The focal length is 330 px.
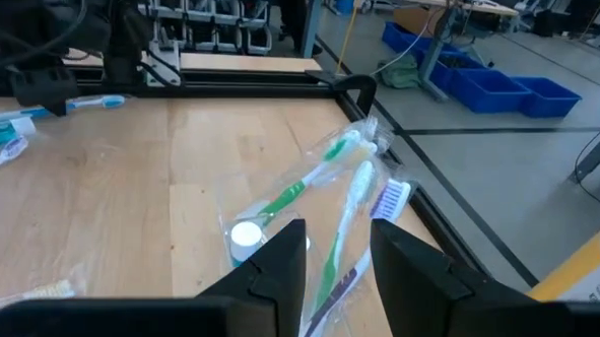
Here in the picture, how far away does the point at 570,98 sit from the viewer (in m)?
2.957

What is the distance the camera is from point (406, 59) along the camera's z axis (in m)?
3.039

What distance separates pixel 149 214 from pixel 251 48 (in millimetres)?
1979

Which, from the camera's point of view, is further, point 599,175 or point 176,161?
point 599,175

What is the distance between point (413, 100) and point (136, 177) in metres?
2.765

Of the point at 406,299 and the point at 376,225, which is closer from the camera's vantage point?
the point at 406,299

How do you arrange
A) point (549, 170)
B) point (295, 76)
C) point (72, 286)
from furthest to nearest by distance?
point (549, 170)
point (295, 76)
point (72, 286)

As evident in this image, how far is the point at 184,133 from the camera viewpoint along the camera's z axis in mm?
477

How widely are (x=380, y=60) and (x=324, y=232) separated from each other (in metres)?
3.113

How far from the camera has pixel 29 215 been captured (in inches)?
12.96

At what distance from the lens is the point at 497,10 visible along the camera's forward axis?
245.7 centimetres

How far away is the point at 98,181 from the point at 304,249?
1.220 ft

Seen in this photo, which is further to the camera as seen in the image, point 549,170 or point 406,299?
point 549,170

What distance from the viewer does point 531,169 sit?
226.8cm

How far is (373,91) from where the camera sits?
0.666 meters

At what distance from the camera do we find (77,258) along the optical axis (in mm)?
303

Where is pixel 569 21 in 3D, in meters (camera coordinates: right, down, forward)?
(4.043, -2.205, 4.826)

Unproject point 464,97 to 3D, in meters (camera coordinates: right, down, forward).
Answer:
(1.499, -0.643, 2.947)

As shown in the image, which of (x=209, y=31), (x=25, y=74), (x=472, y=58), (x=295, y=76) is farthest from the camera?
(x=472, y=58)

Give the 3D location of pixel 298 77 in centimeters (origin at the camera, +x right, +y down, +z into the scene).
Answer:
(-0.2, -17.8, 64.3)

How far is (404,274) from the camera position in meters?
0.077

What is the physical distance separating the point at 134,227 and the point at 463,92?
318.1 centimetres

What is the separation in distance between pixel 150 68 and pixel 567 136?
11.226 ft
